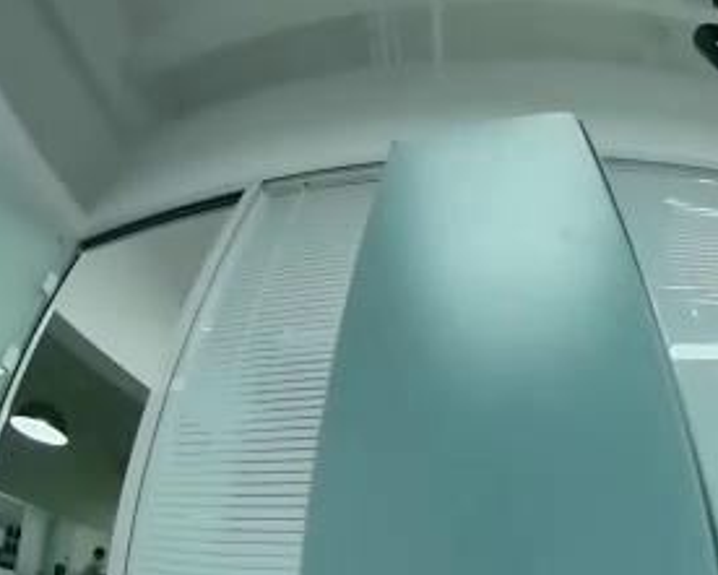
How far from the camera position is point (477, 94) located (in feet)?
5.075

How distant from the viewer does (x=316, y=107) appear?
69.05 inches

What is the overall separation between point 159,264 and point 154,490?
3.384 feet

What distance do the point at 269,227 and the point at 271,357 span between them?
1.612ft

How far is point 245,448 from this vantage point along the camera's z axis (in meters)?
0.738

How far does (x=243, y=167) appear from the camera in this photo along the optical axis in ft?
4.980

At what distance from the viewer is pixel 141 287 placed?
1661 mm

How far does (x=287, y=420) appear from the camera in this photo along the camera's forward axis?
0.757 metres

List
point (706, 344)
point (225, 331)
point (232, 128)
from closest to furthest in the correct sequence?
1. point (706, 344)
2. point (225, 331)
3. point (232, 128)

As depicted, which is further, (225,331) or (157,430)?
(225,331)

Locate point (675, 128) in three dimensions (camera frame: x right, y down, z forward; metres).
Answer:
(1.079, -0.686, 1.190)

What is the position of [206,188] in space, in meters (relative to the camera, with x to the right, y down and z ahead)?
(-0.533, -0.354, 1.488)

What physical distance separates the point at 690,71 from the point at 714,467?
2.124 meters

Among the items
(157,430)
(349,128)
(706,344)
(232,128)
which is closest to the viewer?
(706,344)

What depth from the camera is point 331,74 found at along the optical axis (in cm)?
203.9

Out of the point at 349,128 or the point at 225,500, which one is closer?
the point at 225,500

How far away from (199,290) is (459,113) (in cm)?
104.5

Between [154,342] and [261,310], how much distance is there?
3.377 ft

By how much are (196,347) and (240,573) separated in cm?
54.0

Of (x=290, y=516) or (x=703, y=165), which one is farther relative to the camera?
(x=703, y=165)

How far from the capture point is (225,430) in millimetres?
782

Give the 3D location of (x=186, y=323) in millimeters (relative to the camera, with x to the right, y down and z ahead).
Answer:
(-427, 73, 1013)

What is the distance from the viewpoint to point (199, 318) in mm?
1028
